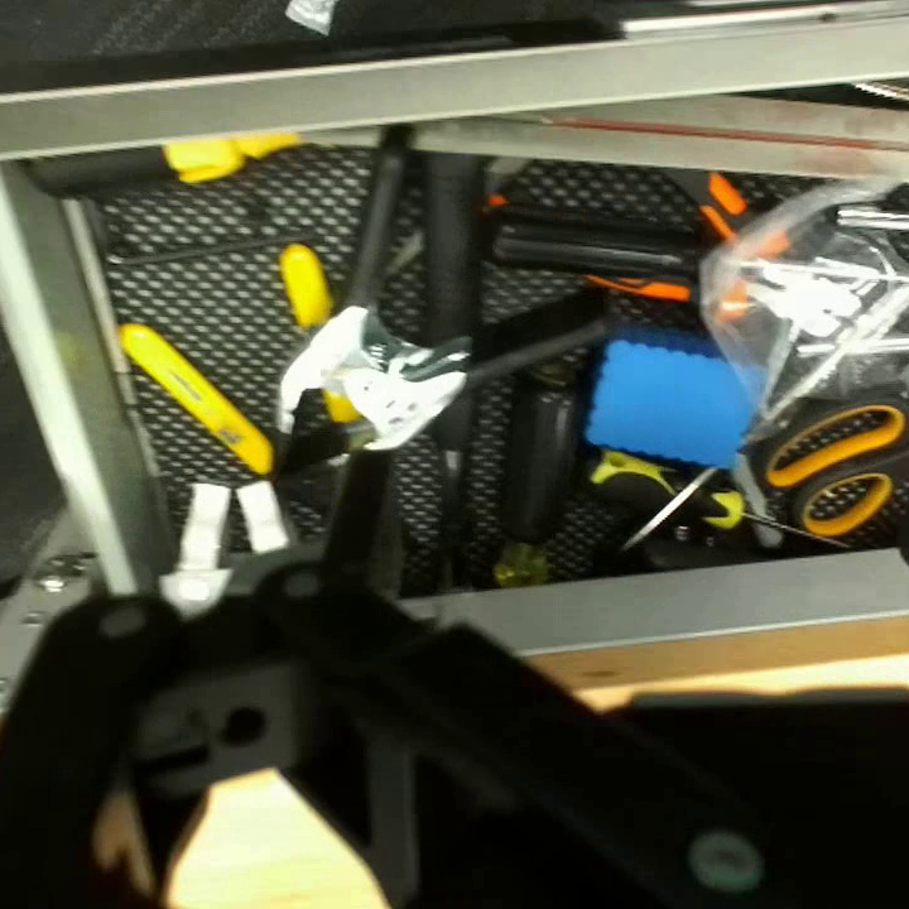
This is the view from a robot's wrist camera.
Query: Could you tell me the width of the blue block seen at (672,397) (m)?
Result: 0.072 meters
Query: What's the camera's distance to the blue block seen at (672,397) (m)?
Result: 0.390 meters
